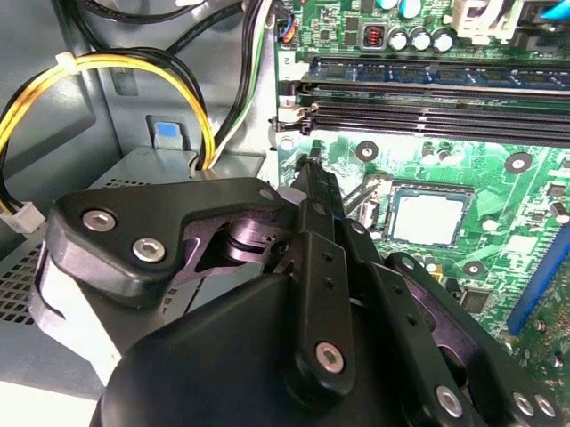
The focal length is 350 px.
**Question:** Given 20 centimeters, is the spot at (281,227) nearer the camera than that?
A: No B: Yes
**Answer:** B

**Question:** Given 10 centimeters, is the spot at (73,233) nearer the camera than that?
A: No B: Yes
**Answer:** B

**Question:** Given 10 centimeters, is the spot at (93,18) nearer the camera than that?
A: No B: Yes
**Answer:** A

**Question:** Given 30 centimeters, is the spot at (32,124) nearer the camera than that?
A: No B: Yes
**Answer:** B

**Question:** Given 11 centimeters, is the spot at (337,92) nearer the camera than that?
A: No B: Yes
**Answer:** A

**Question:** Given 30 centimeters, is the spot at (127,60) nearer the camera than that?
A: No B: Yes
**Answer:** B

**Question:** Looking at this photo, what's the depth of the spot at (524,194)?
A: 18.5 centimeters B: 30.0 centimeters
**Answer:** A

